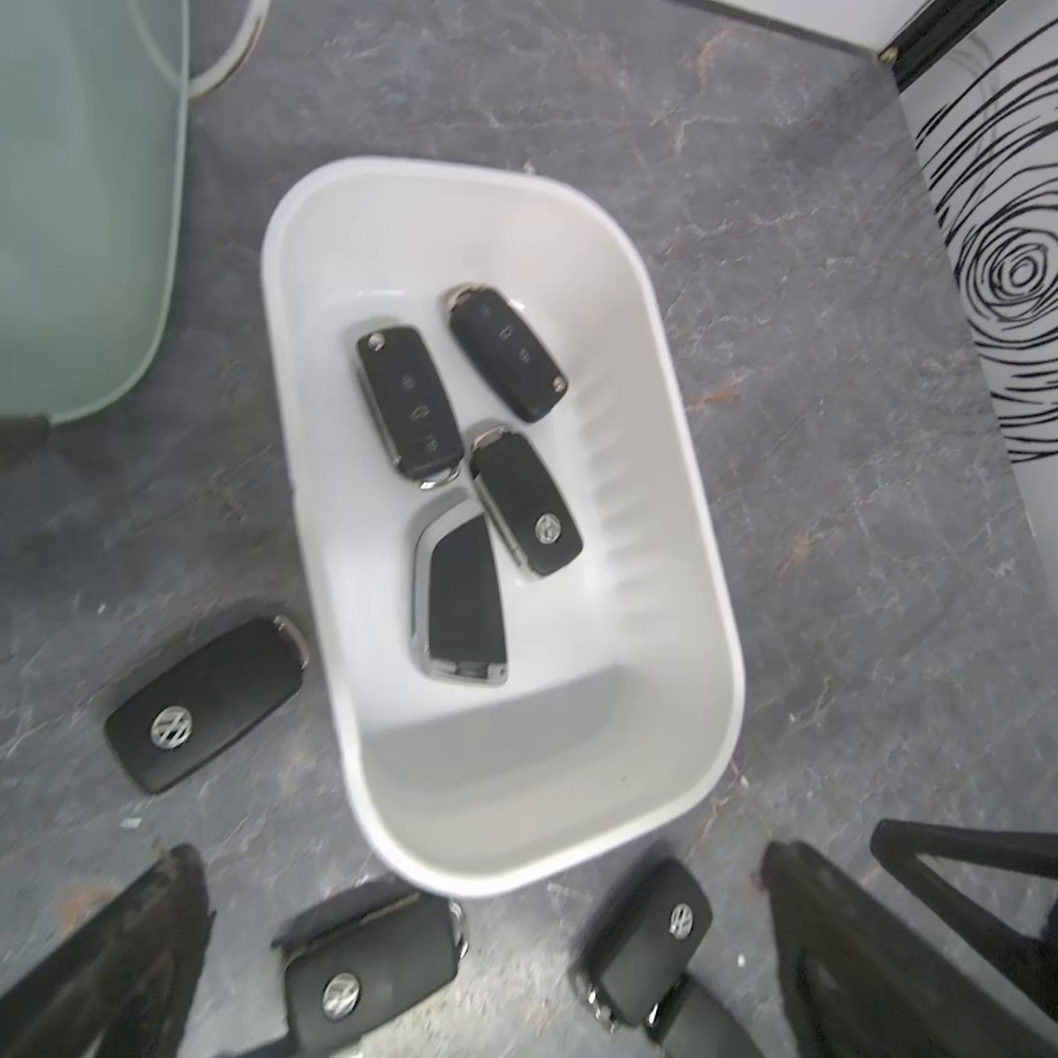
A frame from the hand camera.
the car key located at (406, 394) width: 3.4 centimetres
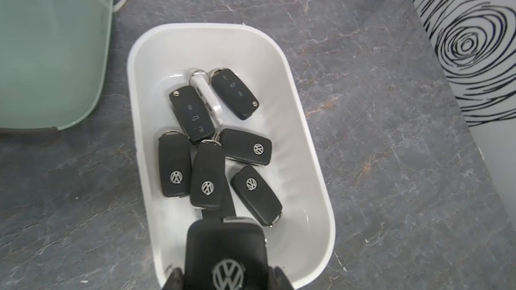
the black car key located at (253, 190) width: 3.5 centimetres
